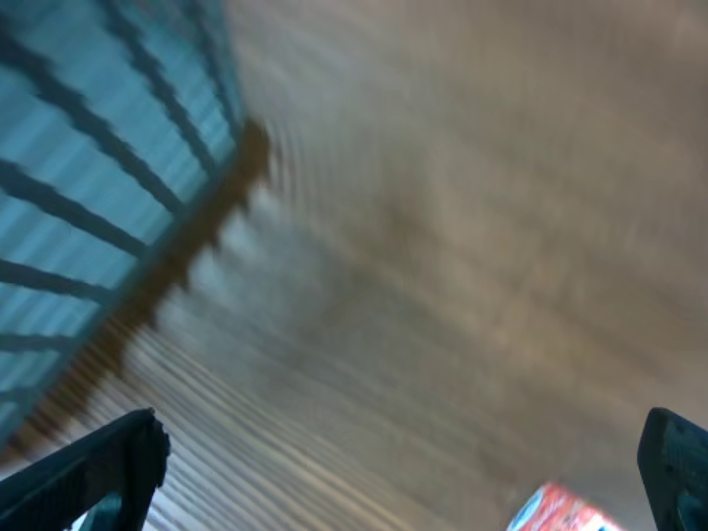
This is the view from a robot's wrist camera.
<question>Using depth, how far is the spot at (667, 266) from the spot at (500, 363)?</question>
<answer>0.164 m</answer>
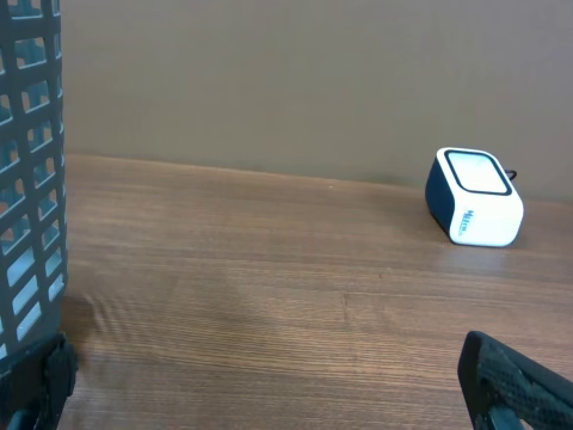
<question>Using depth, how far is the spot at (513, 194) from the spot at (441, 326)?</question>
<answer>0.237 m</answer>
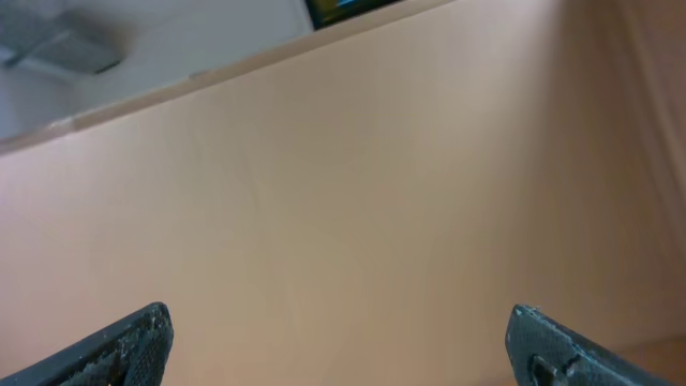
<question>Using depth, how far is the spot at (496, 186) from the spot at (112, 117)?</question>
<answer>0.839 m</answer>
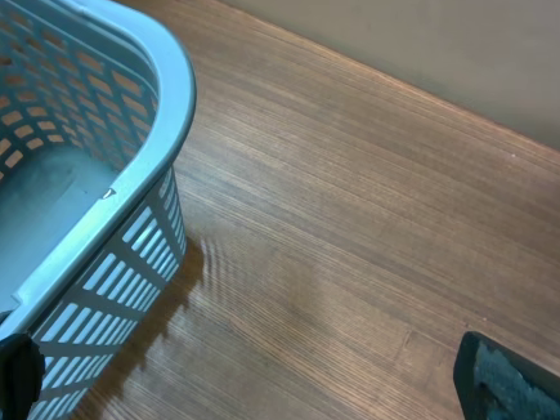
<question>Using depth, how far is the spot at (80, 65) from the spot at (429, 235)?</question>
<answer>0.394 m</answer>
